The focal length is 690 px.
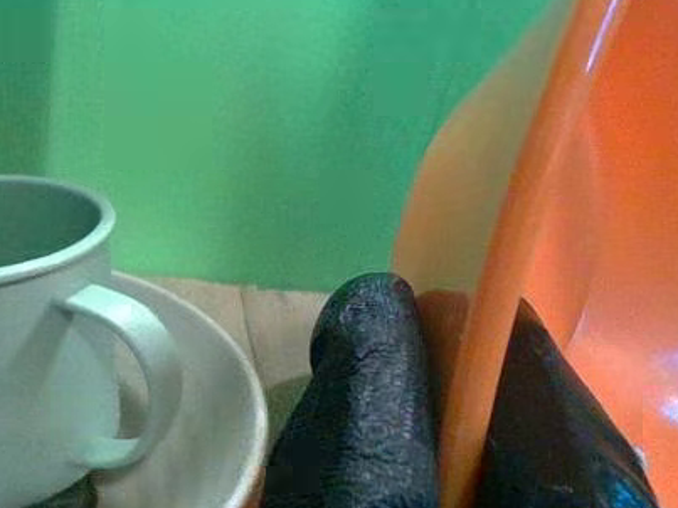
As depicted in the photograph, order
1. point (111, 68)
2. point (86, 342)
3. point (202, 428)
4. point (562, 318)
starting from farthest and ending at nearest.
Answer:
point (111, 68)
point (202, 428)
point (86, 342)
point (562, 318)

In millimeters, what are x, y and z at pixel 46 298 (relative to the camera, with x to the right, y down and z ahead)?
(-79, 12, 190)

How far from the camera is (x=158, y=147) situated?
0.374 metres

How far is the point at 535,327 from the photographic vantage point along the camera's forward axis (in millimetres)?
73

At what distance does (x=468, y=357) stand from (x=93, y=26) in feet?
1.068

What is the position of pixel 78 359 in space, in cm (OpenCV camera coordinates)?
(-7.3, 3.0, 19.8)

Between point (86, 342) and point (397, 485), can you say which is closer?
point (397, 485)

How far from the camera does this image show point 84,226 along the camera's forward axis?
0.774 feet

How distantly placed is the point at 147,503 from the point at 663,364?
17.4 centimetres

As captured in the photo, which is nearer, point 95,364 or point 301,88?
point 95,364

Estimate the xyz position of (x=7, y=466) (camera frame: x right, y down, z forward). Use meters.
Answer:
(-0.093, 0.060, 0.198)

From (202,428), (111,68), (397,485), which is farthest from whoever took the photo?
(111,68)

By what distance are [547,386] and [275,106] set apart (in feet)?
1.101

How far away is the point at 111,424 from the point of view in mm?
214

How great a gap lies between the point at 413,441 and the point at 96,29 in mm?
329

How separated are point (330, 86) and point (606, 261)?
0.244 meters

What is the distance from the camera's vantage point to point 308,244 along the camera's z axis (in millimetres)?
429

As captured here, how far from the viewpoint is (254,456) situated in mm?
224

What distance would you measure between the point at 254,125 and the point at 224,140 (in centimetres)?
1.9

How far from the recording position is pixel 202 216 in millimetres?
401

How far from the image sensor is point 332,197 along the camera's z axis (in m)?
0.418

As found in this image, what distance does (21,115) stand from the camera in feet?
1.141
